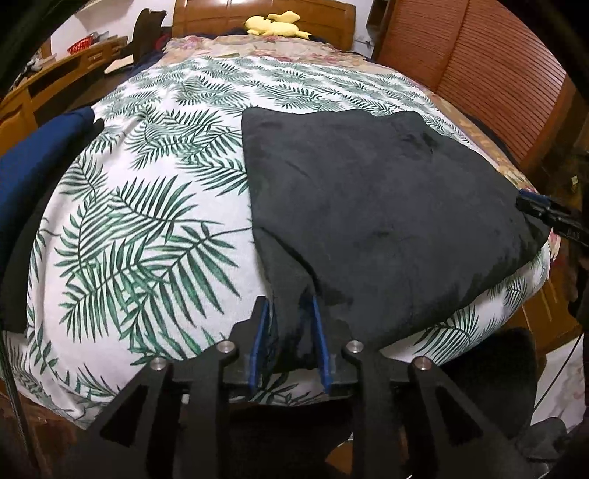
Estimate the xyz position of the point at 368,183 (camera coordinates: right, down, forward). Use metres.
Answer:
(0.073, -0.058, 0.202)

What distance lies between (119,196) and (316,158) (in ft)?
0.67

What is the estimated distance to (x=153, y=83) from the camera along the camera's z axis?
0.42 metres

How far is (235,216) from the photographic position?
6.87 inches

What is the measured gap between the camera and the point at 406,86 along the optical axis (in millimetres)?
694

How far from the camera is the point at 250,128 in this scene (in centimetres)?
25.2

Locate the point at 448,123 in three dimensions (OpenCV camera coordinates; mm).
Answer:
(538, -416, 555)

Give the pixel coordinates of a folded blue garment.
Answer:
(37, 165)

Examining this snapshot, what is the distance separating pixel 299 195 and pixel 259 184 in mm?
35

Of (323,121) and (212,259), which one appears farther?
(323,121)

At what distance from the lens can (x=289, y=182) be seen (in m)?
0.18

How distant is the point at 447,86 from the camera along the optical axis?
2.473 feet

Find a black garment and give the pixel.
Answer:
(386, 205)

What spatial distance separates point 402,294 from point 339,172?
12.5cm

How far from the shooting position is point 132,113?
0.30 metres

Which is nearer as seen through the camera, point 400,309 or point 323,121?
point 400,309

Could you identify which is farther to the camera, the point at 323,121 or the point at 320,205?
the point at 323,121

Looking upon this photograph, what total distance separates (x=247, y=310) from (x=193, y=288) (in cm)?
3.6

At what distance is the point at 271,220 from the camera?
15.2cm
